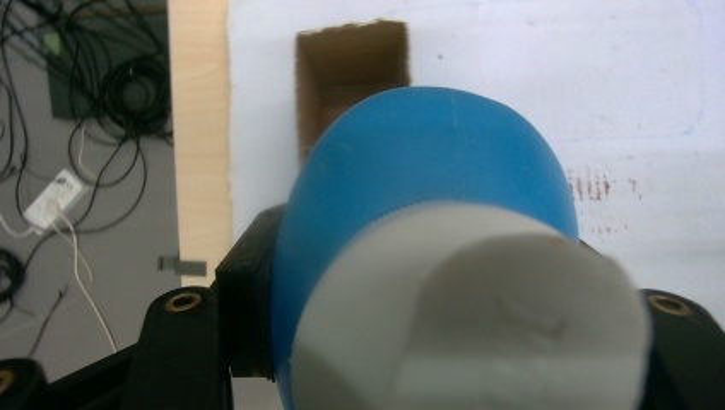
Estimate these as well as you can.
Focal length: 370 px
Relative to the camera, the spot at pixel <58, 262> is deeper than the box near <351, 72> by 0.79 meters.
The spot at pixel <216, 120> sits 0.50 meters from the camera.
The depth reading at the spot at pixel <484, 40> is 0.47 meters.
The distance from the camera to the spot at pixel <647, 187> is 0.47 meters.
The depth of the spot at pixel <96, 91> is 1.15 meters.
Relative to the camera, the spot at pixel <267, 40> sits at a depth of 0.49 meters.
